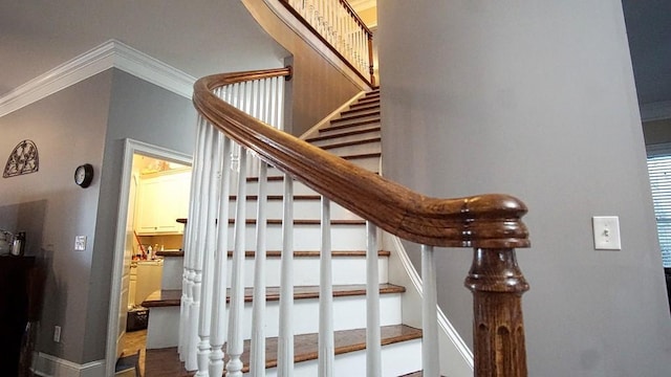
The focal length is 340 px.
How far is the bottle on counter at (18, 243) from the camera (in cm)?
323.8
